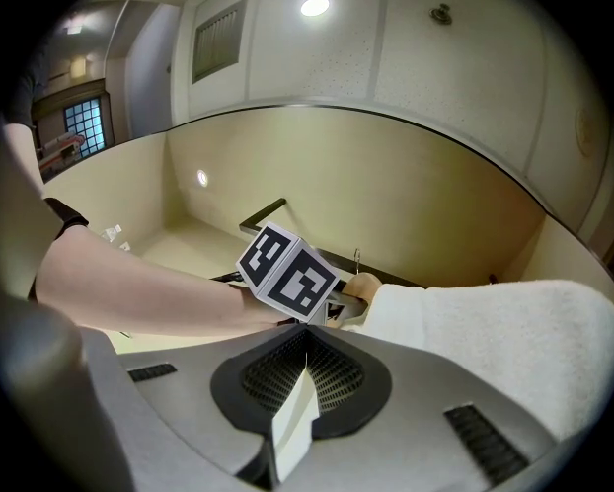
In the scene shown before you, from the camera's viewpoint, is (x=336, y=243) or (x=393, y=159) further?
(x=336, y=243)

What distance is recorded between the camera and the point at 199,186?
2.175 ft

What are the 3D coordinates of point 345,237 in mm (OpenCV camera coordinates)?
(131, -28, 494)

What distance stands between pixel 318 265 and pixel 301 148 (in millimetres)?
373

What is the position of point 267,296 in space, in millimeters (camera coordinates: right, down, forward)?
(-38, 48, 136)

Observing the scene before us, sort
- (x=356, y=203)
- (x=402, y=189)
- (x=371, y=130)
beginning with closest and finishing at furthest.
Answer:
1. (x=371, y=130)
2. (x=402, y=189)
3. (x=356, y=203)

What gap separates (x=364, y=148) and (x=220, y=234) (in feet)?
2.543

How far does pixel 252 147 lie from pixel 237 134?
0.263 ft

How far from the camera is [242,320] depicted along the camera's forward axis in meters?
0.162

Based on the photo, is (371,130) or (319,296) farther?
(371,130)

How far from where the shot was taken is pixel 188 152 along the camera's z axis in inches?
22.07

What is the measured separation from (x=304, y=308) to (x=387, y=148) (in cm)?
38.2

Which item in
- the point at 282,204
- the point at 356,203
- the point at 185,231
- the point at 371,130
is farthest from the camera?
the point at 185,231

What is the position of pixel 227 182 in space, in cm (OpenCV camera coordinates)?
(-33.7, -27.0, 57.0)

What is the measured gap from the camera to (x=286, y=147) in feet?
1.297

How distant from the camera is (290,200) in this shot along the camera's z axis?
0.498 m

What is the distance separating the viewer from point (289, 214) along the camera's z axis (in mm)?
538

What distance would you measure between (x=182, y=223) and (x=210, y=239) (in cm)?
31.3

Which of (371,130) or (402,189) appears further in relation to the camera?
(402,189)

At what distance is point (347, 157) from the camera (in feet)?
1.141

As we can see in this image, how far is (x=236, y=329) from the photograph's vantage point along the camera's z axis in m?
0.161

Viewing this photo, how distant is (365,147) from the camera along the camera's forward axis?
12.41 inches

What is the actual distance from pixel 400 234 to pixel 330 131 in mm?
346
